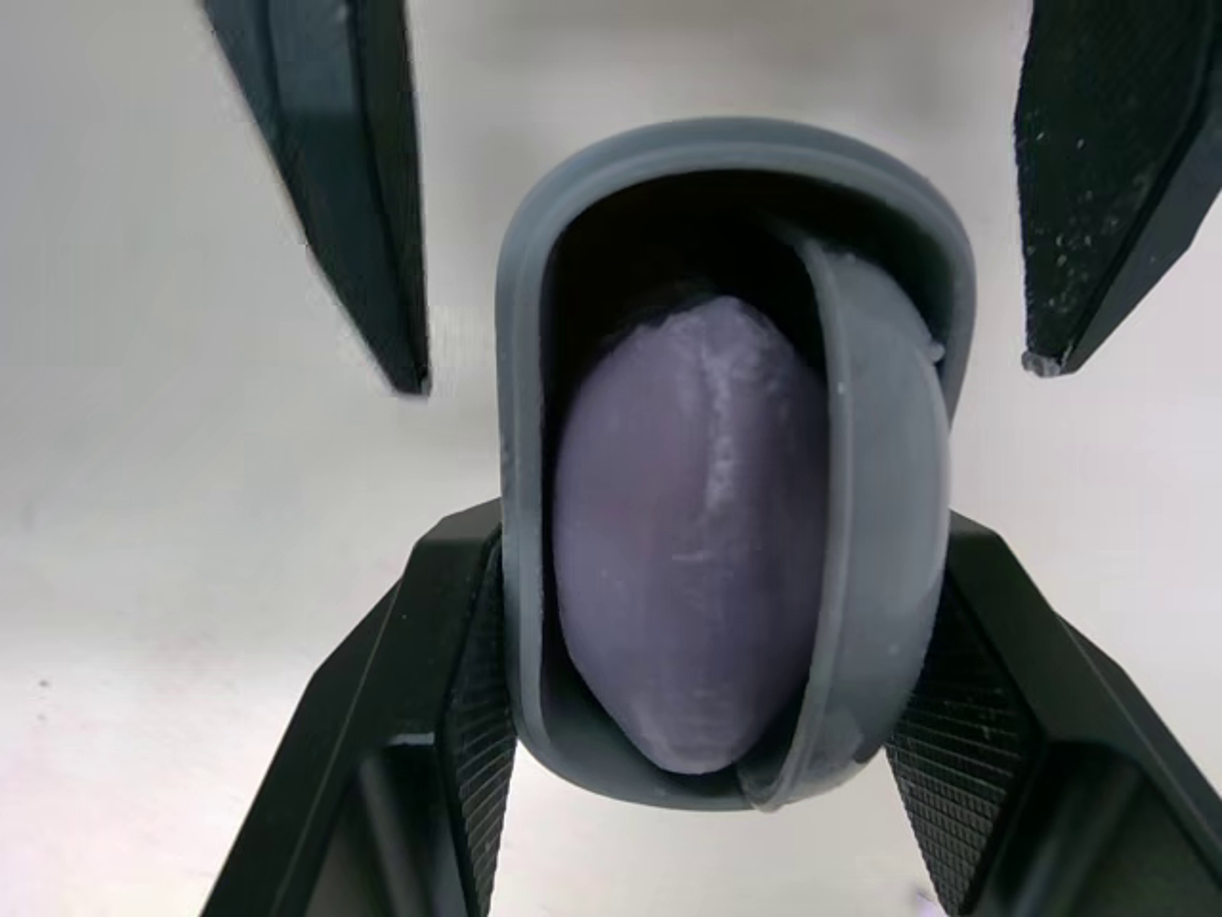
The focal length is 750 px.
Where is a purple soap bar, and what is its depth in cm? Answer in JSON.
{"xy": [690, 507], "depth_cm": 5.6}
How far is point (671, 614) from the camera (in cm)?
5.9
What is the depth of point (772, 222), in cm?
6.3
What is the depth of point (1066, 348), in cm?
7.6
